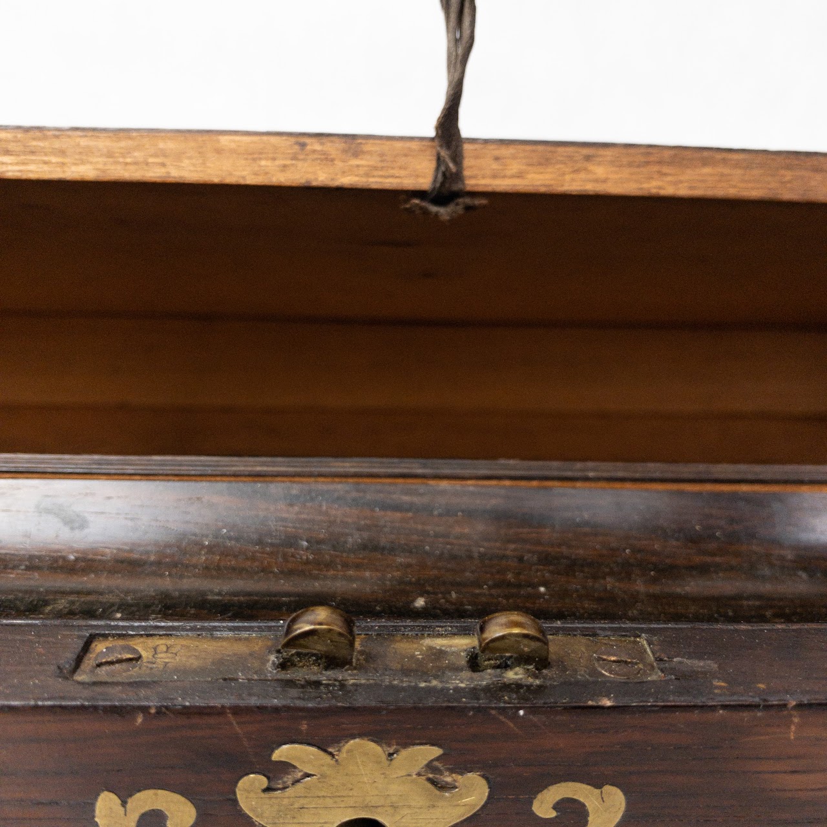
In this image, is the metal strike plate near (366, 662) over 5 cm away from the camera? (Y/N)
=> Y.
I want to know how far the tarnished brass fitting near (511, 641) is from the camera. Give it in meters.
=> The camera is 0.102 m from the tarnished brass fitting near (511, 641).
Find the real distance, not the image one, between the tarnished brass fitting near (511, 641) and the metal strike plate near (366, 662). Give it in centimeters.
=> Somewhere around 1.6 cm.
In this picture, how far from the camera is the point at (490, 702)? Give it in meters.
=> I'd estimate 0.098 m.
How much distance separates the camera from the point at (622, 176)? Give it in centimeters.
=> Looks like 10.6 cm.
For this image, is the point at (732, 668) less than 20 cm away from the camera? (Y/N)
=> Y.
